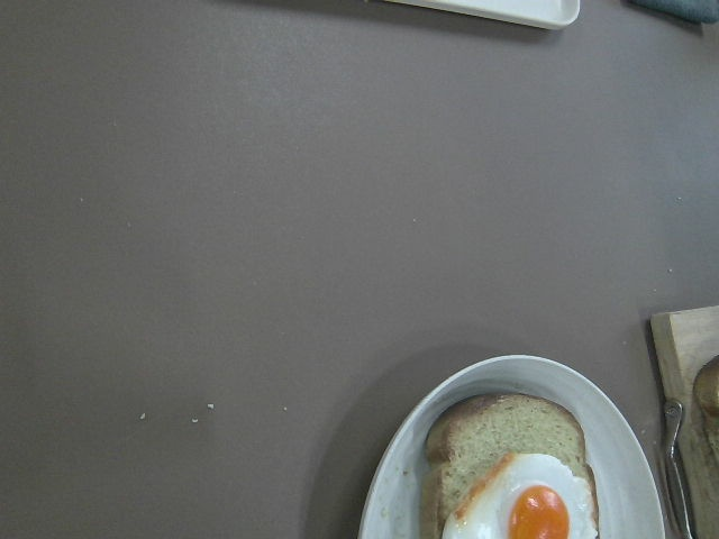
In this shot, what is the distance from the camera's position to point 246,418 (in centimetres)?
24.3

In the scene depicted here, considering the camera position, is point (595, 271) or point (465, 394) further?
point (595, 271)

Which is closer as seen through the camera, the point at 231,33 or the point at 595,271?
the point at 231,33

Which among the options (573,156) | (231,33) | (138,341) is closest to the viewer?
(138,341)

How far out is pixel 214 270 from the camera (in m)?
0.250

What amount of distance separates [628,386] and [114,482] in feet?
1.057

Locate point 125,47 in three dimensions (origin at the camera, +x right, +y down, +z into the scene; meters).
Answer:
(-0.114, -0.109, 0.253)

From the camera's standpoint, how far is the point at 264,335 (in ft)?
0.835

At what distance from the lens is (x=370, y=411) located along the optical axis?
27.1cm

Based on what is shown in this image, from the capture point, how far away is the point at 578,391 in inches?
12.14

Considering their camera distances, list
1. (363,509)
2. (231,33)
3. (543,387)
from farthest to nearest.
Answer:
(543,387) → (231,33) → (363,509)

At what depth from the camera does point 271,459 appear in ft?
0.800

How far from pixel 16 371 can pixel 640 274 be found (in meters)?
0.396

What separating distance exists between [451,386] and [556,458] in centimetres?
7.5

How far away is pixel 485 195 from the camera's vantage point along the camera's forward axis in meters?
0.338

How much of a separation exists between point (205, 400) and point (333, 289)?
0.084 m

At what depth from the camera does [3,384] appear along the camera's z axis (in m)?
0.204

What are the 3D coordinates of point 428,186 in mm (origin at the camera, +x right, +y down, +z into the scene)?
(42, -52, 319)

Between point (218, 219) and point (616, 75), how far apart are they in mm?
359

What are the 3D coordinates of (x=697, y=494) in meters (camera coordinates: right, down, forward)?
(0.233, 0.154, 0.359)

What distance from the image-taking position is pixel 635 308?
381 millimetres

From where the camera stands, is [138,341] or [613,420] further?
[613,420]

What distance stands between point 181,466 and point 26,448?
60mm
